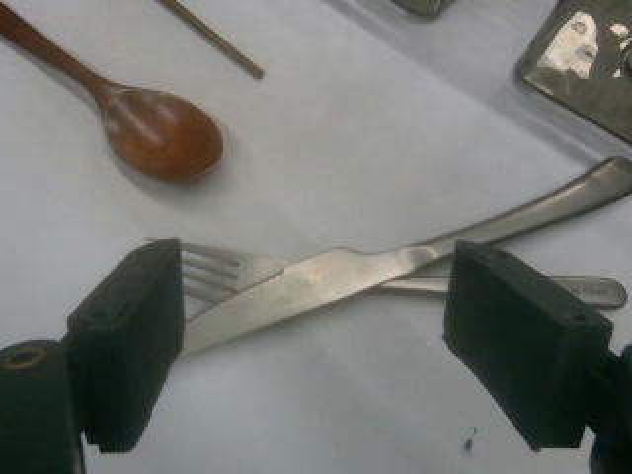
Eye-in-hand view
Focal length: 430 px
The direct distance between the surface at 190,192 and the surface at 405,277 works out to 10.1 centimetres.
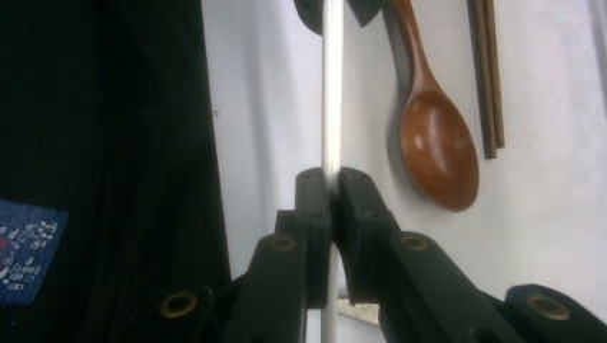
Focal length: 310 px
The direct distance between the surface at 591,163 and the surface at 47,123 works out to 31.3 centimetres.
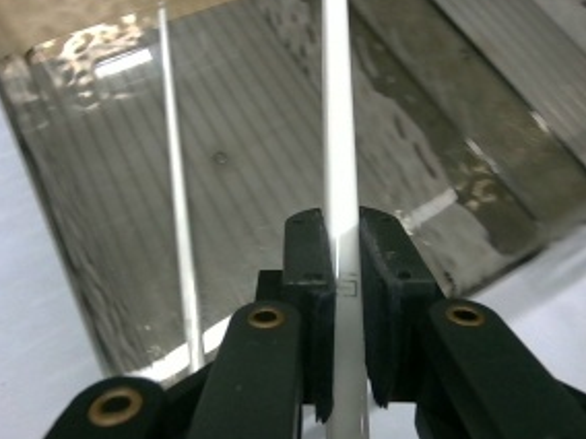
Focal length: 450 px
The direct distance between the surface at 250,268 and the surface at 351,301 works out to 13.6 centimetres.
